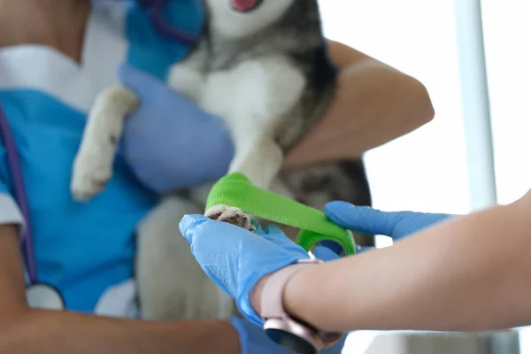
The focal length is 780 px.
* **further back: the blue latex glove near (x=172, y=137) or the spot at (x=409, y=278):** blue latex glove near (x=172, y=137)
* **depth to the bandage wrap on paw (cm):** 76.1
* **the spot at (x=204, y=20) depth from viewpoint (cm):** 113.4
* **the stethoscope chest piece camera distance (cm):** 93.7
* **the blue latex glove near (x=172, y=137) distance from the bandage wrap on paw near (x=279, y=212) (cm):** 28.7
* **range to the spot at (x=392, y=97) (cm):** 106.0
